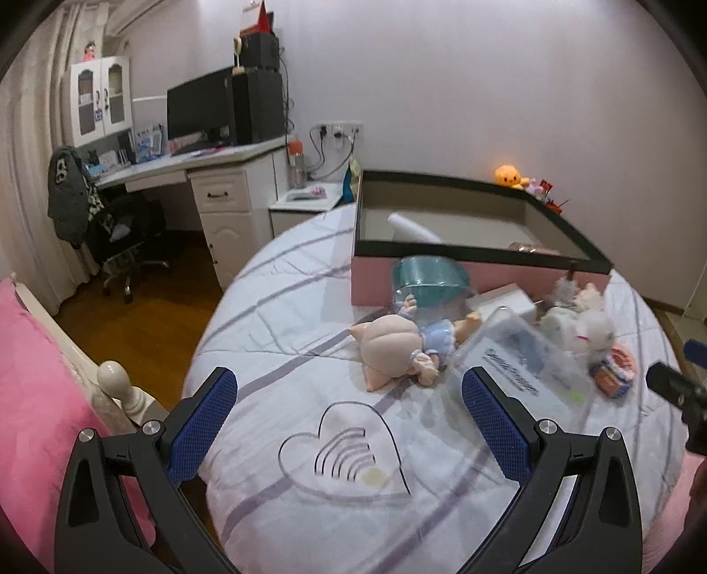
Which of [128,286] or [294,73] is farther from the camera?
[128,286]

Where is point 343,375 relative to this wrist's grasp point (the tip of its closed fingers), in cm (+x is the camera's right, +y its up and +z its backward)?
(-0.2, -1.9, -3.6)

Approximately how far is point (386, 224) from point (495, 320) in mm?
228

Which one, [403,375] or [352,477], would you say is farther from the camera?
[403,375]

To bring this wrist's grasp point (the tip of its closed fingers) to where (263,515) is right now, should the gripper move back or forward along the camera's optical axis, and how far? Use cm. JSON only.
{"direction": "back", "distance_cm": 3.4}

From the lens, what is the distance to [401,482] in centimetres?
11.0

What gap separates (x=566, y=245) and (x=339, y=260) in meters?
0.29

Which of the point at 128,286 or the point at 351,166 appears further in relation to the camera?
the point at 128,286

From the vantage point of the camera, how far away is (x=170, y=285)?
1411mm

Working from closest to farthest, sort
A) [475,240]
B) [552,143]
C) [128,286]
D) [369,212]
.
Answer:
[475,240] < [369,212] < [552,143] < [128,286]

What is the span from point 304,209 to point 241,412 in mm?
1090

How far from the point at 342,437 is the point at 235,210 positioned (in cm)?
110.2

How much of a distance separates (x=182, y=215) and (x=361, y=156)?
1.44m

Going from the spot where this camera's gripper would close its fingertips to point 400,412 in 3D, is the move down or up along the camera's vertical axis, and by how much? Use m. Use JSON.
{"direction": "down", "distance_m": 0.036}

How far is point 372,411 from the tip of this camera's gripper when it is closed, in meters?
0.04

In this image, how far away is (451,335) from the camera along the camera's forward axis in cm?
16.2

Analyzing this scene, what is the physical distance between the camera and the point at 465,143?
112.8cm

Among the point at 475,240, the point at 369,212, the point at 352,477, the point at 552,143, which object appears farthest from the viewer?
the point at 552,143

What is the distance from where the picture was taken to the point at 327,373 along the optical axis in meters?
0.17

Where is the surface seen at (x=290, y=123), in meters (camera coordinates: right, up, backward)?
(-0.305, 0.904, -1.254)

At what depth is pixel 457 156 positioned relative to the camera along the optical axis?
118.1 cm

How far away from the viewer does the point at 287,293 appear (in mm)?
230

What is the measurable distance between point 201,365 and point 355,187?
121.2 cm

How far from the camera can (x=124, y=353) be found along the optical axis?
3.233 feet

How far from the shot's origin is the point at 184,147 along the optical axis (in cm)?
130.3

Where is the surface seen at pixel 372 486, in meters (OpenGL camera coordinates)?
(0.013, -0.098, -0.109)

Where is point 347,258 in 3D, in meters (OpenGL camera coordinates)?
(0.001, 0.032, -0.280)
